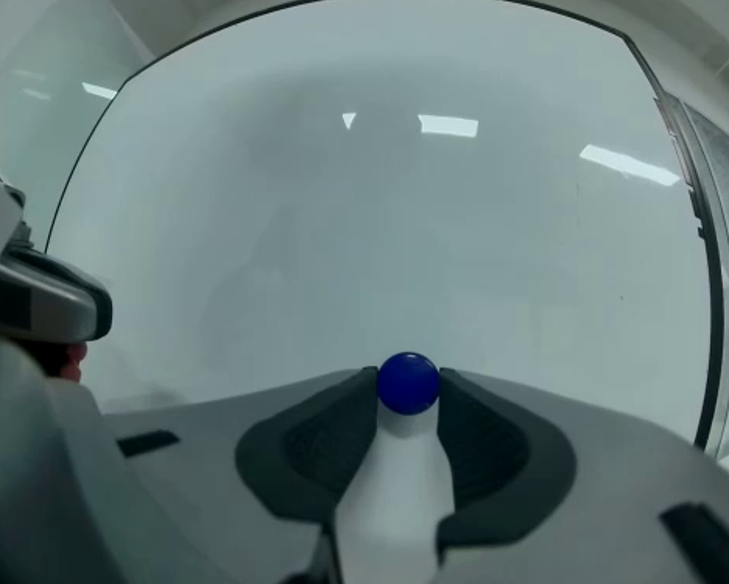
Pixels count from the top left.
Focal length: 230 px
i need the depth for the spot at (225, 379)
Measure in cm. About 15.4 cm
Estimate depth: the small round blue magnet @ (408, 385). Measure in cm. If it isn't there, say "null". About 11.4 cm
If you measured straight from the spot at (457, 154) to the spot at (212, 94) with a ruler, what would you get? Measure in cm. About 30.1 cm
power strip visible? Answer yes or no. No
